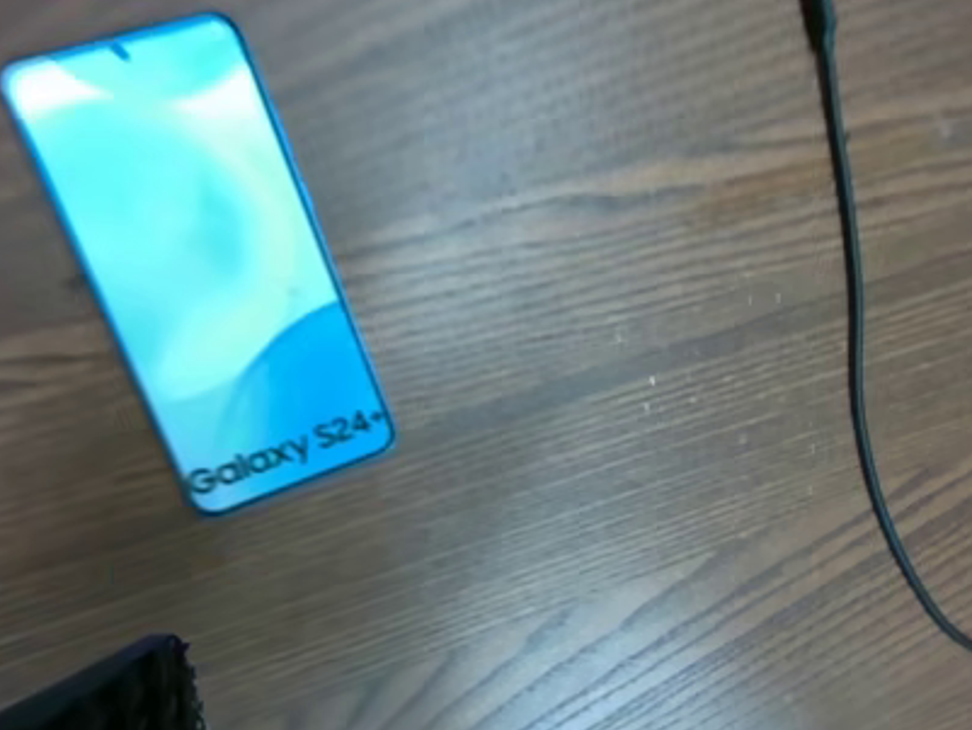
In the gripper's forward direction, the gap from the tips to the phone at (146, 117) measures 195 millimetres.
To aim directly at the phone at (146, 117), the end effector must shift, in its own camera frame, up.
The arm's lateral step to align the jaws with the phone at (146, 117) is 140 millimetres to the left.
